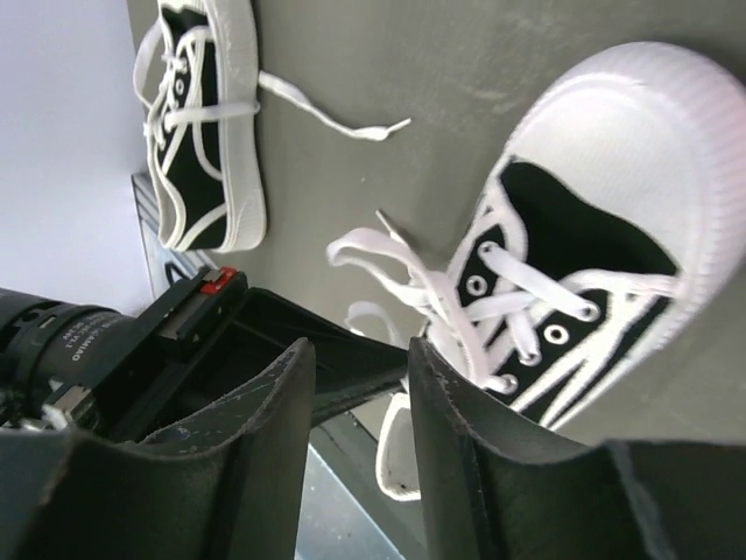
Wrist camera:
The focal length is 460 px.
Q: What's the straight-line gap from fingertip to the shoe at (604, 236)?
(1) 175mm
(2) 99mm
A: 2
